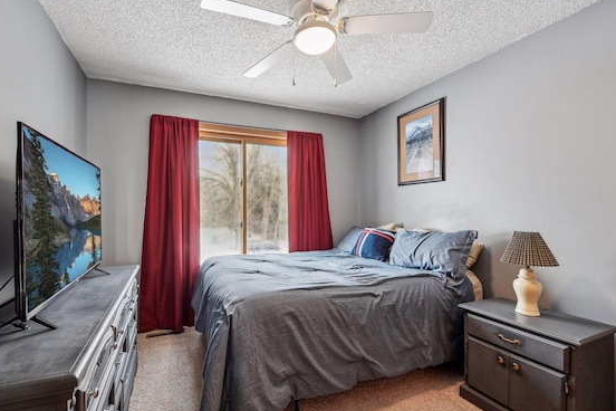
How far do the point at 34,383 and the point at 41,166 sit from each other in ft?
2.70

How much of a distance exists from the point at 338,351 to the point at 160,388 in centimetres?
134

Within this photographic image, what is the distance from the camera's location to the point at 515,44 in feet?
8.30

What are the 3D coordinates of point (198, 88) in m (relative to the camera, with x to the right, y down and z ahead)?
(-1.22, -1.28, 3.23)

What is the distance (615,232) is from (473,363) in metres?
1.18

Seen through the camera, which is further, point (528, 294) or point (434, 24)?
point (434, 24)

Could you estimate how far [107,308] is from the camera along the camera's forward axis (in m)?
1.23

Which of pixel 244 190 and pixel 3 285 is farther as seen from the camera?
pixel 244 190

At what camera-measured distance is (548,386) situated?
1.63 m

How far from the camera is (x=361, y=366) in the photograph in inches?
73.5

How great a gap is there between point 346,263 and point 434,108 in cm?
185

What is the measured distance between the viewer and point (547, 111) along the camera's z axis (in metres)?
2.30

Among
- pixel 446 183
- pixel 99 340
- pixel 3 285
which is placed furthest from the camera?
pixel 446 183

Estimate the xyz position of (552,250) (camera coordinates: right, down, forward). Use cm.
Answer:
(173, 33, 220)

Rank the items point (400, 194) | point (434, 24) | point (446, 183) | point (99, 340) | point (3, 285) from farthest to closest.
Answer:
1. point (400, 194)
2. point (446, 183)
3. point (434, 24)
4. point (3, 285)
5. point (99, 340)

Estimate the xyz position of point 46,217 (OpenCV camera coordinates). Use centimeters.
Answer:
(-104, 5, 110)

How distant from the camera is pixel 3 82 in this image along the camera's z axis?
4.61 ft

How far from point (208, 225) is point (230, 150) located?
3.20ft

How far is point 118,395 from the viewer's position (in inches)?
54.5

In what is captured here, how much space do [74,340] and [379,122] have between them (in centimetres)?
387

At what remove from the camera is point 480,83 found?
279 cm

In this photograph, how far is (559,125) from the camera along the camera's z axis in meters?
2.22

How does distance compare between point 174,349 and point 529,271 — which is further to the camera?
point 174,349
